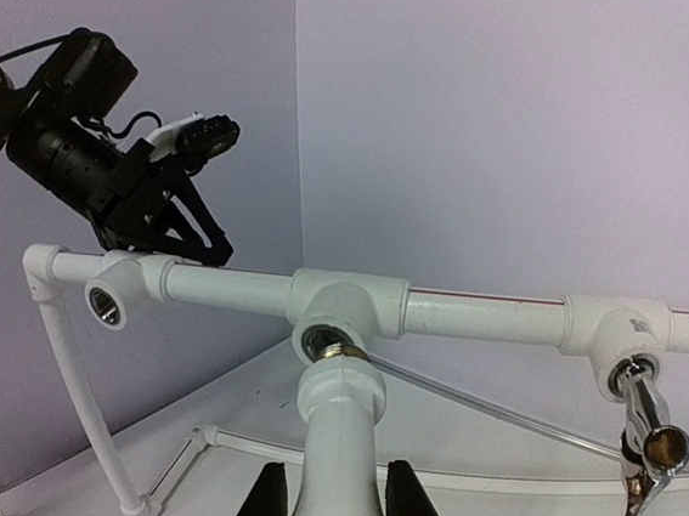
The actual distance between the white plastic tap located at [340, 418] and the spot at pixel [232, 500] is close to 50.7 cm.
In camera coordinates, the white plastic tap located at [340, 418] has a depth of 10.5 cm.
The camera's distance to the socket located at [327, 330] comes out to 18.2 cm.
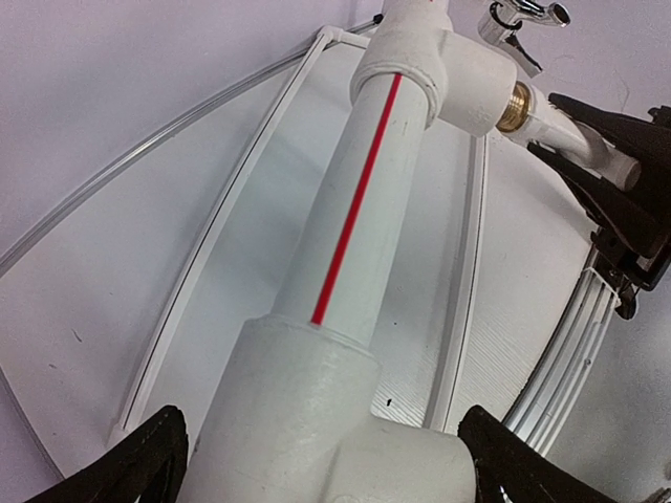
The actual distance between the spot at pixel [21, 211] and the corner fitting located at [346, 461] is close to 63.7 cm.
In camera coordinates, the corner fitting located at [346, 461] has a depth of 5.8 cm.
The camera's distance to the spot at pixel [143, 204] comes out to 51.2 cm.
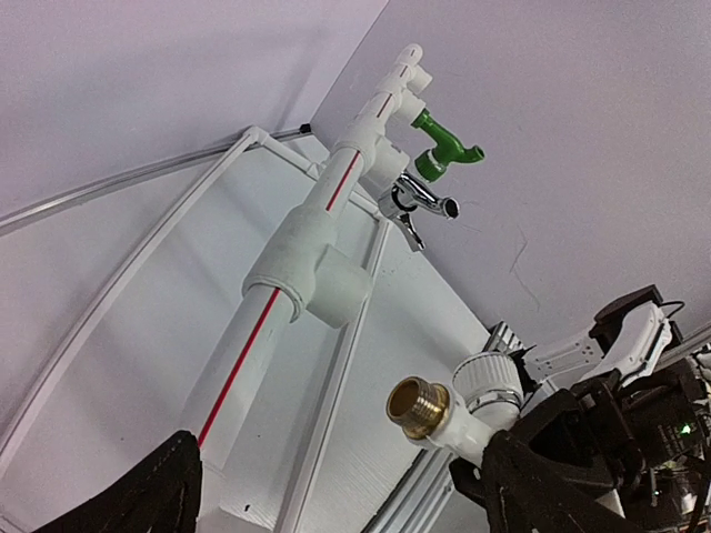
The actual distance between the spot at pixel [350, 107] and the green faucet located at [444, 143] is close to 56.4 cm.
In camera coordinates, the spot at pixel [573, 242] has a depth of 72.2 cm.
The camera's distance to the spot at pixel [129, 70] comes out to 46.1 cm.
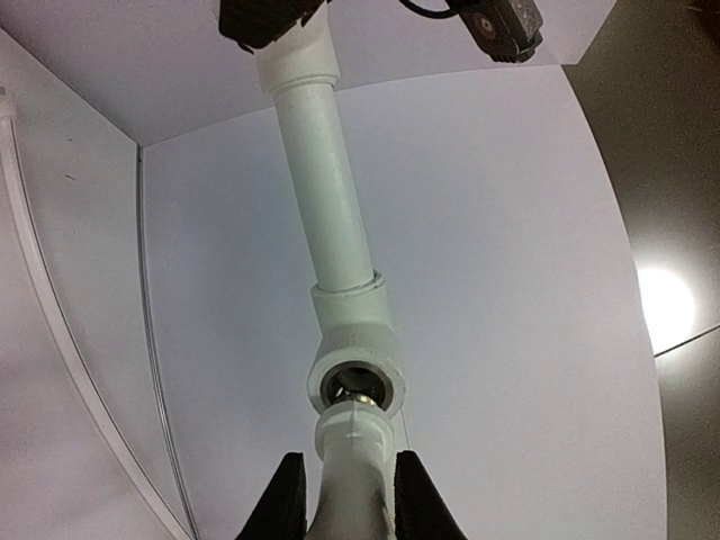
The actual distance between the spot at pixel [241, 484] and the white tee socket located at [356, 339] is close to 59.4 cm.
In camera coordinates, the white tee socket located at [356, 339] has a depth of 15.2 cm.
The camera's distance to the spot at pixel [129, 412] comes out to 49.6 cm.
